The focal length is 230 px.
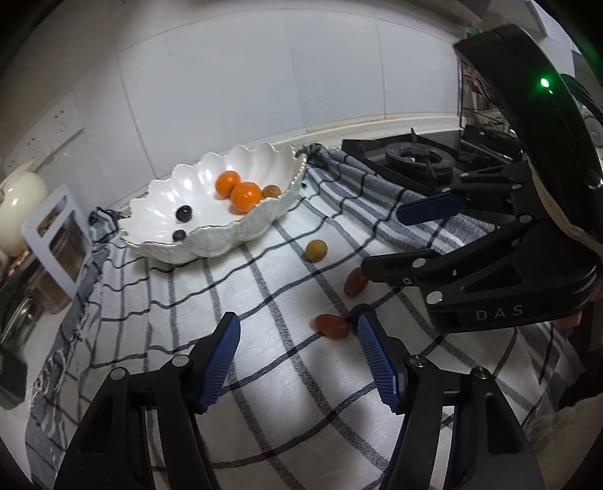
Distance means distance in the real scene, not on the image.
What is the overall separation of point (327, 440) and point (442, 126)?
2.965 feet

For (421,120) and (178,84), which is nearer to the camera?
(178,84)

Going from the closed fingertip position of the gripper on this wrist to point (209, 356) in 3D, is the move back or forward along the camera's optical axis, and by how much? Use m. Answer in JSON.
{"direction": "back", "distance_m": 0.051}

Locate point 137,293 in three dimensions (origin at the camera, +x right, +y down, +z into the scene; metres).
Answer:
(-0.212, 0.050, 0.249)

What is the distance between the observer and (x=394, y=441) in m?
0.109

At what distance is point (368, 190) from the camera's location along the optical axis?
0.965 ft

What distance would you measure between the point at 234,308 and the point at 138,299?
0.146 metres

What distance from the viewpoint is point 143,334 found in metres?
0.203

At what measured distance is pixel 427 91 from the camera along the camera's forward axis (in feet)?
1.719

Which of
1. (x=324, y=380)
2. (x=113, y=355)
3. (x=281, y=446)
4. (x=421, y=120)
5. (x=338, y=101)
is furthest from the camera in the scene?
(x=421, y=120)

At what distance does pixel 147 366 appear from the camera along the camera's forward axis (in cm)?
17.4

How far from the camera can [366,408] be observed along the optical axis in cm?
13.1

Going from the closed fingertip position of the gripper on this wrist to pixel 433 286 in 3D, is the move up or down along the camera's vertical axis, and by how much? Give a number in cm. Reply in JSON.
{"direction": "up", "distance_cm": 2.0}

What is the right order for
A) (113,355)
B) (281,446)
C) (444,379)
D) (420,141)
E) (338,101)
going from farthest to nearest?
1. (338,101)
2. (420,141)
3. (113,355)
4. (281,446)
5. (444,379)

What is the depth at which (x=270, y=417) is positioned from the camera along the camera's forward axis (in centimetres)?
13.8

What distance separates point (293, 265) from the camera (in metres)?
0.246

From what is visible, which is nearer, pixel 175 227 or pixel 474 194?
pixel 474 194

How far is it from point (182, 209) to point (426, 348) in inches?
14.33

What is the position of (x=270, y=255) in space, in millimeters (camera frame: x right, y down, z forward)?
(-32, 0, 263)

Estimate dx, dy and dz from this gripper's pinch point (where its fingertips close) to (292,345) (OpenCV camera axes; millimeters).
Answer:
(-5, 39, 50)

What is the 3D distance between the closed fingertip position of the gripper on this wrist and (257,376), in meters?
0.076

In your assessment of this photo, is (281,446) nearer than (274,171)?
Yes

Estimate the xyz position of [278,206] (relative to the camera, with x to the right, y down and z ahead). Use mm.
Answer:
(-22, -54, 248)

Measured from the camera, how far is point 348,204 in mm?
287

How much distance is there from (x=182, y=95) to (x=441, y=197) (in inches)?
17.62

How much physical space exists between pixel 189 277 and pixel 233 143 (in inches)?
12.24

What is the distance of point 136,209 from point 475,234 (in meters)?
0.468
